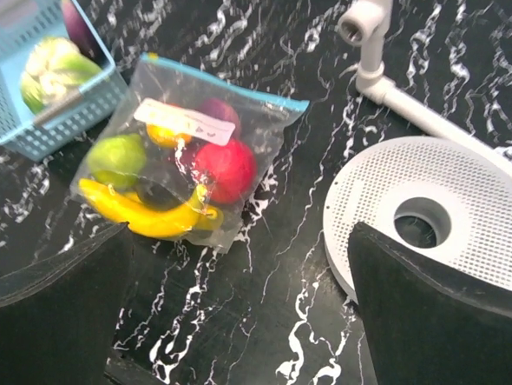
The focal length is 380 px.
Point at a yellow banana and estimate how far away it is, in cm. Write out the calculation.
Pixel: (163, 224)
Opposite edges: (94, 207), (221, 214)
Span in the image = √((221 − 94)² + (214 − 207)²) = 127 px
Actual span ≈ 15.5 cm
Depth = focal length × actual span / span in the image = 380 × 15.5 / 127 = 46.4 cm
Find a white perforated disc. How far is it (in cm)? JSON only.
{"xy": [416, 176], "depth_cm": 40.2}
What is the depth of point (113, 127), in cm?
49.9
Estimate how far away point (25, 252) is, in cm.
54.6
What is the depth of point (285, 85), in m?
0.568
